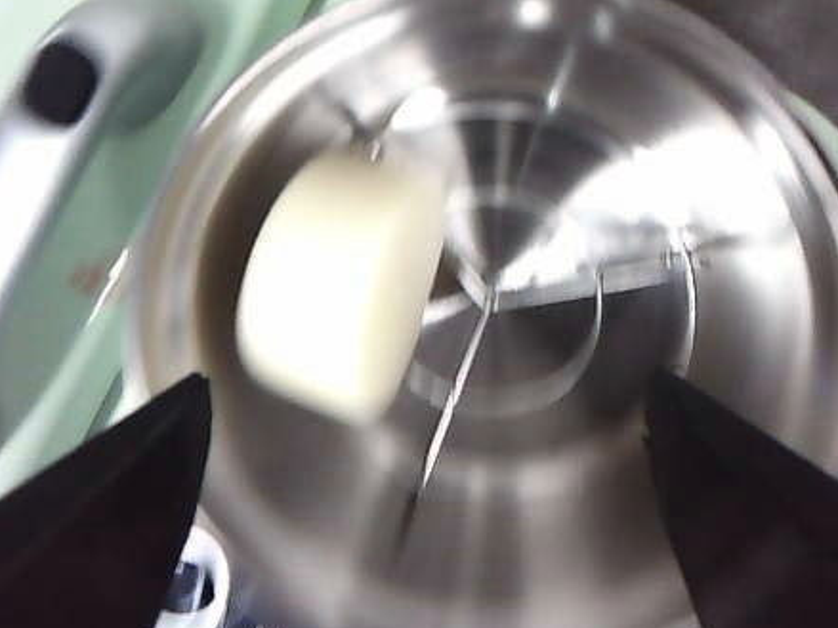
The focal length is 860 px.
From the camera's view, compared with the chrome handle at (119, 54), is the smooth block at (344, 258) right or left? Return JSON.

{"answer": "right"}

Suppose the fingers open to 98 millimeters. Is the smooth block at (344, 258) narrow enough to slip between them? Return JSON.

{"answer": true}

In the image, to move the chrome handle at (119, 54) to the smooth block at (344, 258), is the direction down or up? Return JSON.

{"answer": "down"}

